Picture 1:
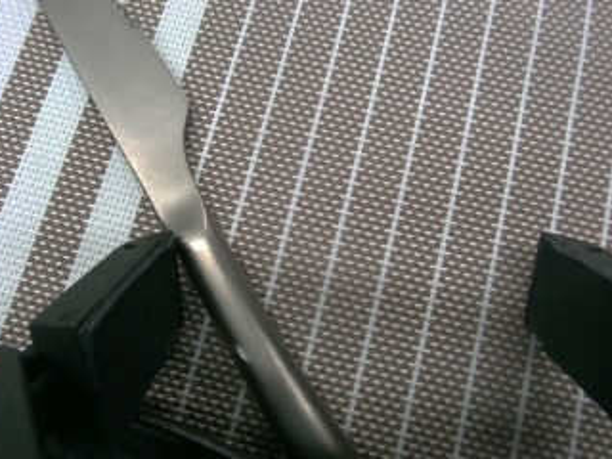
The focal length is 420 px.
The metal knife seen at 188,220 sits 4 inches from the camera.
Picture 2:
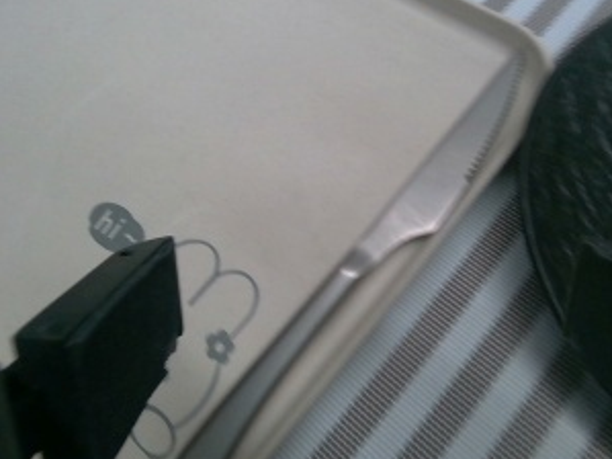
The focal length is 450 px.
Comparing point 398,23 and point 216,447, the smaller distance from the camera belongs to point 216,447.
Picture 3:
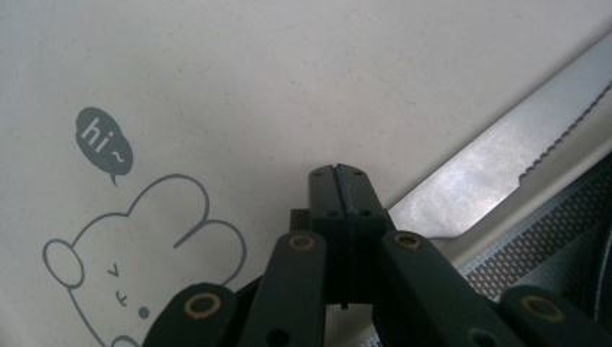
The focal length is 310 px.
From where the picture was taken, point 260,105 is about 5 inches away.
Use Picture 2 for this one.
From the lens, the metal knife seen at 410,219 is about 7 inches away.
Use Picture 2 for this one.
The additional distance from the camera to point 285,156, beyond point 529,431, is 2 inches.
